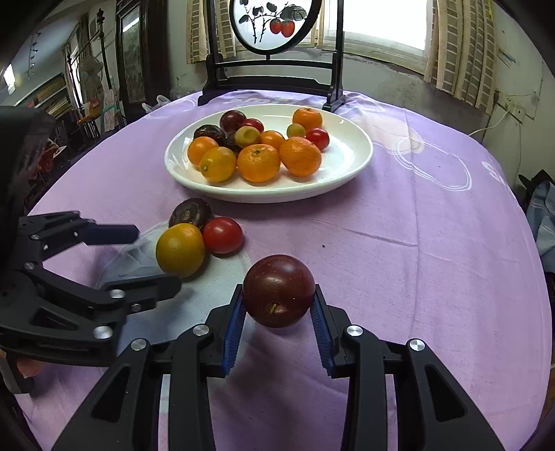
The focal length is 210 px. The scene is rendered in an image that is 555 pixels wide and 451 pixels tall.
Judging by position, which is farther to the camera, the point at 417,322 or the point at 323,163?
the point at 323,163

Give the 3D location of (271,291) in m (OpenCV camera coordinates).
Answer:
(-0.003, 0.025, 0.096)

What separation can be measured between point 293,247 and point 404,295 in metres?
0.097

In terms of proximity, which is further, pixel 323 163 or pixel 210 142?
pixel 323 163

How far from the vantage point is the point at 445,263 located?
151 mm

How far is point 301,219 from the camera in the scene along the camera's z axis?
0.623ft

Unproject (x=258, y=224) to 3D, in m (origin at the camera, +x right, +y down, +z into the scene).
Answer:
(-0.017, -0.010, 0.186)

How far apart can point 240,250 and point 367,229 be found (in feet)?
0.369

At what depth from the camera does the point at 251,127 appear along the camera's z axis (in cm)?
20.3

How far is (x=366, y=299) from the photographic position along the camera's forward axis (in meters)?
0.140

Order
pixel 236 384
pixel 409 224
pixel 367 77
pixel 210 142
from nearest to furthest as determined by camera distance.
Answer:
pixel 236 384 → pixel 409 224 → pixel 210 142 → pixel 367 77

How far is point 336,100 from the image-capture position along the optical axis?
1.249ft

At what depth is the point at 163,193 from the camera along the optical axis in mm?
220

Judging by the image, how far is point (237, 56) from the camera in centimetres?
89.2

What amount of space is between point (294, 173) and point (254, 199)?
0.061 metres

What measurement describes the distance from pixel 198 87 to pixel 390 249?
1567 millimetres

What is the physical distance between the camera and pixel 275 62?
0.374 metres

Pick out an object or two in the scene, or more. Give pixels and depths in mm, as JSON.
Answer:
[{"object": "dark plum", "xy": [278, 290], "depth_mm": 96}, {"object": "yellow fruit", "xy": [180, 250], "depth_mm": 134}]
